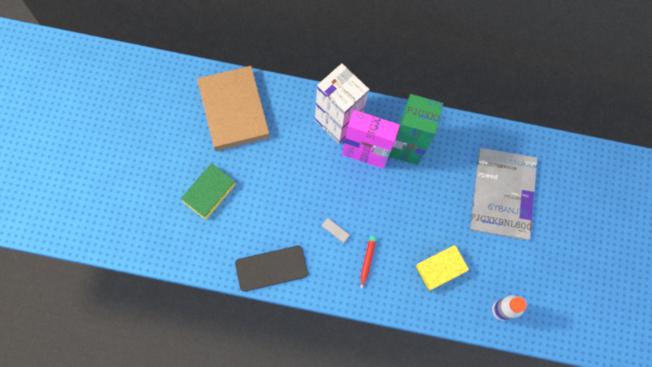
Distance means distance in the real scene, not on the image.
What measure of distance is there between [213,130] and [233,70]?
0.147m

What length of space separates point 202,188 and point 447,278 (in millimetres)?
551

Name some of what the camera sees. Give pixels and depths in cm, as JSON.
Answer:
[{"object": "sponge", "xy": [208, 191], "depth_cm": 150.2}, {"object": "box", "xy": [416, 129], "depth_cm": 137.4}, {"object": "phone", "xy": [271, 268], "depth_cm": 148.4}, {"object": "block", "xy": [335, 230], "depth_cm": 150.9}]

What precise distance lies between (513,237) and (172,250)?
2.403 ft

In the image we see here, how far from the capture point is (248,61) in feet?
6.614

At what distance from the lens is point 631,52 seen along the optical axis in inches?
61.81

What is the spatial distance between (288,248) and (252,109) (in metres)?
0.317

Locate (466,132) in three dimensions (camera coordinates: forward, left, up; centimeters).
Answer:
(159.4, -31.6, 11.4)

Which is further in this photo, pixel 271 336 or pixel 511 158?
pixel 271 336

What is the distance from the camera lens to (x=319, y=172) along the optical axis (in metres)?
1.554

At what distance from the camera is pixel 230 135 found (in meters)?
1.534

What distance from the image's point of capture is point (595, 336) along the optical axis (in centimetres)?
148.2

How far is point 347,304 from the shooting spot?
4.850ft

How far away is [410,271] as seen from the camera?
4.931 ft

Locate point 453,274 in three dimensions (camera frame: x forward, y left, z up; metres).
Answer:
(1.472, -0.266, -0.189)

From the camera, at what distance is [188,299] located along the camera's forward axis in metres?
2.371

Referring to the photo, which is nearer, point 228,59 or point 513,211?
point 513,211

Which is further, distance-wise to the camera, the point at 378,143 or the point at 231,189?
the point at 231,189
